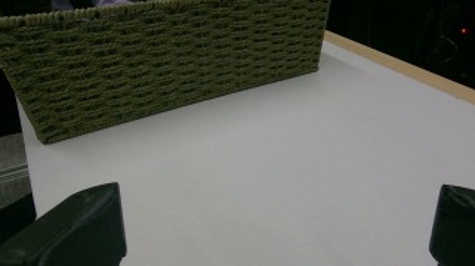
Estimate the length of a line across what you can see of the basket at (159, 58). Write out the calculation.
Real span ≈ 37.7 cm
Opposite edges: (2, 70), (315, 70)
Span in pixels = 315 - 2 = 313 px
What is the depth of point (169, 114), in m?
0.384
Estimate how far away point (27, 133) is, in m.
0.351
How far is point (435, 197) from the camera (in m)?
0.279
